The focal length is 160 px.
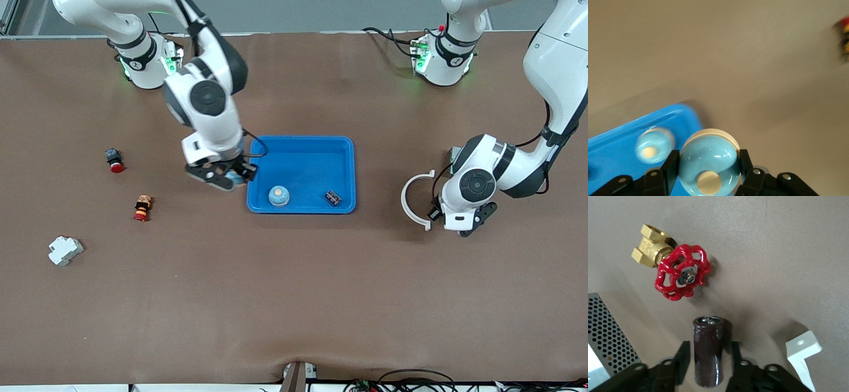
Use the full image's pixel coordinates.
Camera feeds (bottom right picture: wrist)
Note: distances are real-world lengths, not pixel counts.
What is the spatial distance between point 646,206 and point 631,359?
0.18 m

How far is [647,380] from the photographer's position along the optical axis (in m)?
0.10

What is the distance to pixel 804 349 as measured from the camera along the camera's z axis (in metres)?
0.12

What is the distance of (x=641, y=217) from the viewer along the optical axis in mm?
165

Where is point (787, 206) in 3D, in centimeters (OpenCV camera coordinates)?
(5.5, -7.2, 12.8)

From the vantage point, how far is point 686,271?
12.5 cm

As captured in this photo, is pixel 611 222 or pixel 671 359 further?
pixel 611 222

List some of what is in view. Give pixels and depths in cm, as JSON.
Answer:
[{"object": "capacitor", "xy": [708, 350], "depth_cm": 13.9}, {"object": "red-handled valve", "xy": [682, 271], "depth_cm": 12.0}]

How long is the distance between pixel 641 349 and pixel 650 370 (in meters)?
0.10

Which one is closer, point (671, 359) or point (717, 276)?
point (671, 359)

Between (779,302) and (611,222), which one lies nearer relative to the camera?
(779,302)

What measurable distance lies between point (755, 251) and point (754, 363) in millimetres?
109

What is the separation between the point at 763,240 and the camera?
13.7cm

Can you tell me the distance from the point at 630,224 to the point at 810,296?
0.20m

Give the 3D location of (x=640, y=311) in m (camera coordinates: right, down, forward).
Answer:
(-0.095, 0.019, 0.188)

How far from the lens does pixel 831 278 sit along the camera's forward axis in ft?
0.42

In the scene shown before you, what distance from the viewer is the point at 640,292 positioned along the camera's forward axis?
0.601 ft

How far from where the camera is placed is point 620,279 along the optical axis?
0.19 meters
